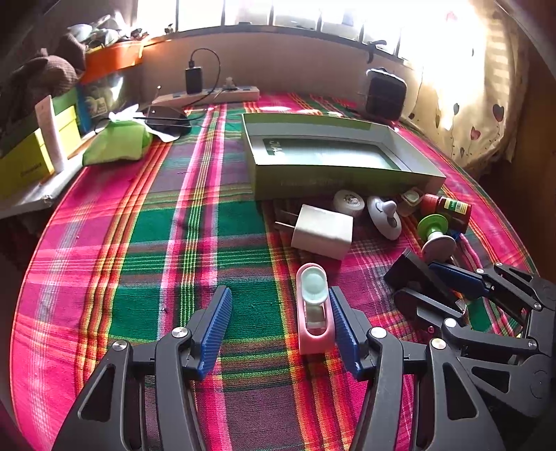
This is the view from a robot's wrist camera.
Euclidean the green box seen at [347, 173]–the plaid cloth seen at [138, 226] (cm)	18.6
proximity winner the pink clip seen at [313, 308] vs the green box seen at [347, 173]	pink clip
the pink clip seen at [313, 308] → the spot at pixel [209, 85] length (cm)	65.6
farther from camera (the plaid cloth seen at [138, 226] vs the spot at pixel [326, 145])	spot at pixel [326, 145]
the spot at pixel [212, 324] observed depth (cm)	8.4
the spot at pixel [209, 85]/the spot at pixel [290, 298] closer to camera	spot at pixel [290, 298]
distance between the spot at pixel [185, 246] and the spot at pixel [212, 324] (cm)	8.0
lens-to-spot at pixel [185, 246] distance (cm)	14.7
